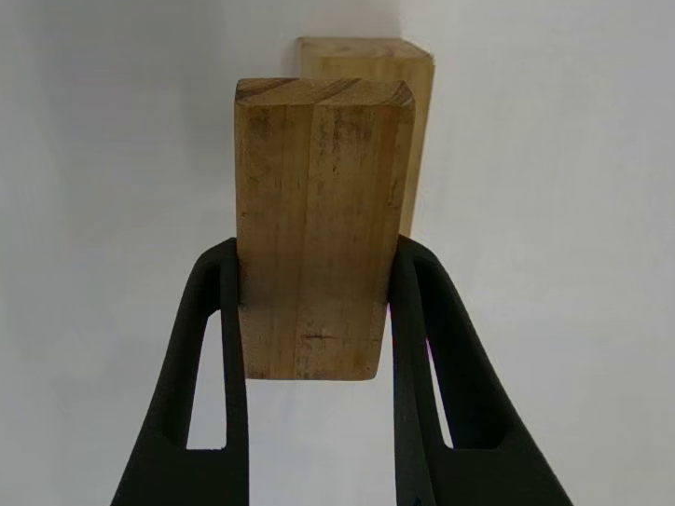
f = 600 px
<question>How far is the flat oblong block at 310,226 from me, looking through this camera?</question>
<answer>I'd estimate 12.8 cm.</answer>
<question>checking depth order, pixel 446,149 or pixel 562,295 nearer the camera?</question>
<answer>Looks like pixel 446,149.</answer>
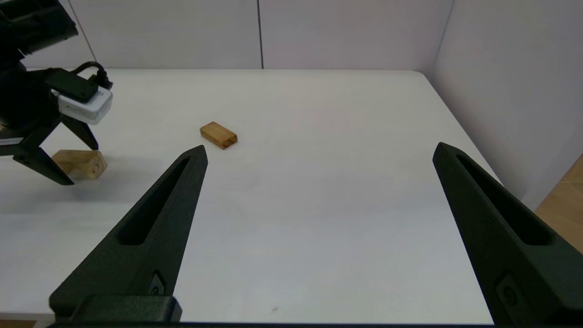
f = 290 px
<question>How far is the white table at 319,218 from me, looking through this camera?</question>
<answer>I'd estimate 33.1 cm.</answer>
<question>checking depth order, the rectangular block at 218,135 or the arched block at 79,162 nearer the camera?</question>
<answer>Looks like the arched block.</answer>
